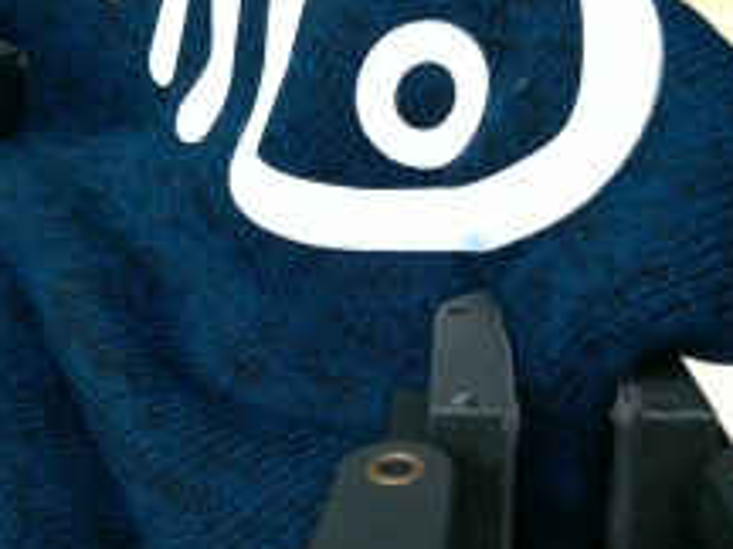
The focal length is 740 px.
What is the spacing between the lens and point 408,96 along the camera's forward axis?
0.092m

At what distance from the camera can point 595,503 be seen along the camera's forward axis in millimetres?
83

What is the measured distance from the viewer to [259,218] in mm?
106

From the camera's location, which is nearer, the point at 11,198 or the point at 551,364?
the point at 551,364

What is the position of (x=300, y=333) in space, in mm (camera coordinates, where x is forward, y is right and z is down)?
(99, -8, 8)

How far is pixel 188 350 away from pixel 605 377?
56mm

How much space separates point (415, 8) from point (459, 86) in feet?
0.038

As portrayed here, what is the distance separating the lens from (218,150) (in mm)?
124

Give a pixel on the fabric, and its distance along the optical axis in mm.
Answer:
(171, 279), 112 mm

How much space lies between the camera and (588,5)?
0.083 metres

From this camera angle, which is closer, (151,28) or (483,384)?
(483,384)

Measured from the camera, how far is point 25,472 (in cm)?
9.4

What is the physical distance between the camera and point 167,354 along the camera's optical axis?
102mm

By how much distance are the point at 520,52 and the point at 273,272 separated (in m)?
0.044

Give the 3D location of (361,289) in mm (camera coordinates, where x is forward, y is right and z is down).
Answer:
(96, 0, 2)

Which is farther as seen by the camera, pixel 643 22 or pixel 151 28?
pixel 151 28

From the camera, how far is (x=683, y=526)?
0.071 m
